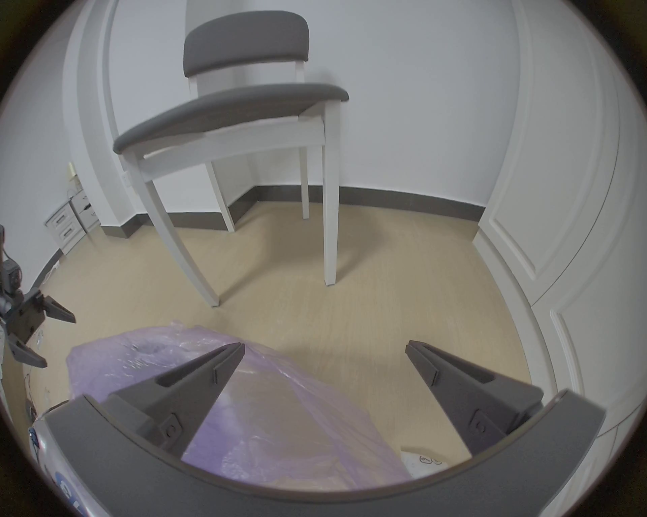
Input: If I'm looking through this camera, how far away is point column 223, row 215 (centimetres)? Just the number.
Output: 63.5
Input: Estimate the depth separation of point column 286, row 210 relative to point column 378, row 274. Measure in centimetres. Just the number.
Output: 29.4
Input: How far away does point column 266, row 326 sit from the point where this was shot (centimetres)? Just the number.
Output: 39.5
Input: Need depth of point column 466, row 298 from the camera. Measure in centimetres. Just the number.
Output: 42.3
